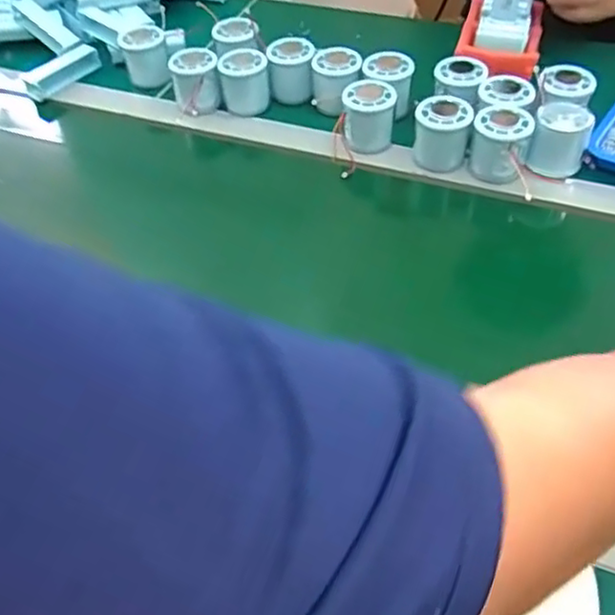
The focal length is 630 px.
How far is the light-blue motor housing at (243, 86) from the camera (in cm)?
75.7
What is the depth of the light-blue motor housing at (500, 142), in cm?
64.9
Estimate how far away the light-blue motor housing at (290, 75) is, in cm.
76.6
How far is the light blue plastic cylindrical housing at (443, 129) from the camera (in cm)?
66.7
